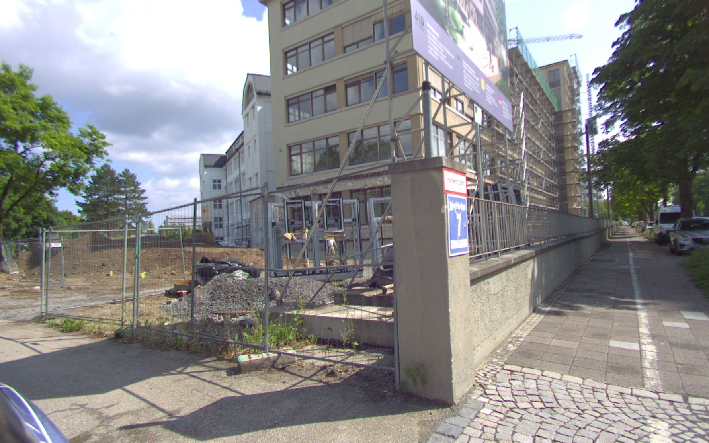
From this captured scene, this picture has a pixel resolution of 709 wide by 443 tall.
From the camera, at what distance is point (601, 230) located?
23.6m

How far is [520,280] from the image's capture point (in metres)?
5.51

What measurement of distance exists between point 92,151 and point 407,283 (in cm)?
2436

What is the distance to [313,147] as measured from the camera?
30592 mm

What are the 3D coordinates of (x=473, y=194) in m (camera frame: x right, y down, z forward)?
(10.12, -2.24, 34.01)

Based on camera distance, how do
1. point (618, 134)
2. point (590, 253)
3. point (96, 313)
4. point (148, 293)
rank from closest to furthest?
point (96, 313) < point (148, 293) < point (590, 253) < point (618, 134)

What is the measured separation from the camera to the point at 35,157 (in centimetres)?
2548

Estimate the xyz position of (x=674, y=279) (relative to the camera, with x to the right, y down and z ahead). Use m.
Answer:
(7.83, 1.37, 9.79)

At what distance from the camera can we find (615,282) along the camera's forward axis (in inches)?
366

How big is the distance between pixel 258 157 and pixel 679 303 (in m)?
40.9

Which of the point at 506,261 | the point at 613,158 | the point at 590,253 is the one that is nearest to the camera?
the point at 506,261

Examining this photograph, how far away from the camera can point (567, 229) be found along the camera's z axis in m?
11.4

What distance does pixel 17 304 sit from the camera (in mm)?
12242

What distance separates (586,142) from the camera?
34180mm

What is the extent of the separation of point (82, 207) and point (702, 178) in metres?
91.0

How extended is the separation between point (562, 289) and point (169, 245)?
77.9ft

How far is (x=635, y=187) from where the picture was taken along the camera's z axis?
86.7 feet

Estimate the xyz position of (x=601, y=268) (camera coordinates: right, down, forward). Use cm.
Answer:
(777, 143, 1259)

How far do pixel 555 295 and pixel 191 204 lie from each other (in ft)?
22.0

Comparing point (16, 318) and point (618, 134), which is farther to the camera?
point (618, 134)

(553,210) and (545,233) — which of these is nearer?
(545,233)

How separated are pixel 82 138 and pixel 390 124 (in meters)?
25.8

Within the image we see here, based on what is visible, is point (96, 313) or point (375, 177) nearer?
point (96, 313)
